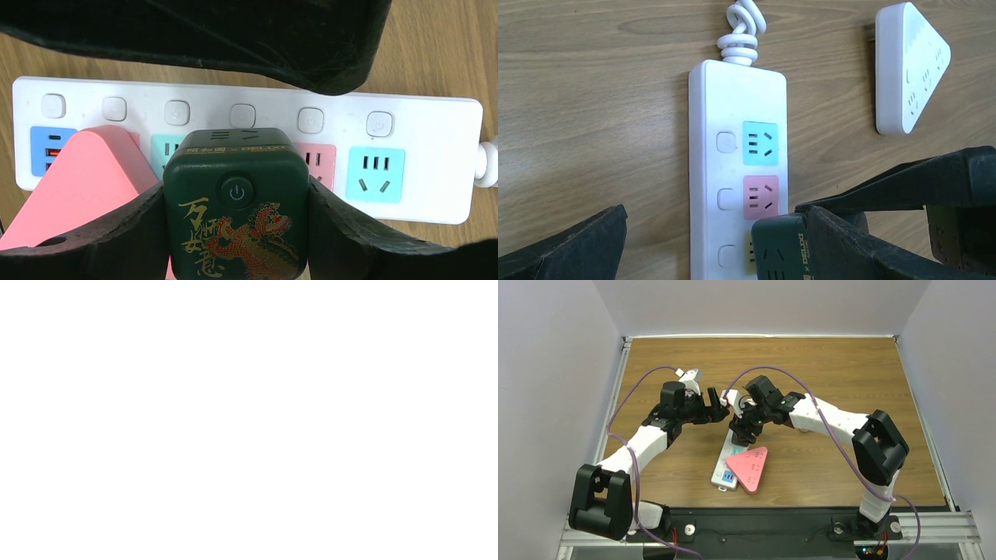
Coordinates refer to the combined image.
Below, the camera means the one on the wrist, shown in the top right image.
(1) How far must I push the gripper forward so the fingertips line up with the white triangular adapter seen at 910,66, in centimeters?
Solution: 22.6 centimeters
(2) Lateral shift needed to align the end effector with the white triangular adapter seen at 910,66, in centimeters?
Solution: 19.9 centimeters to the right
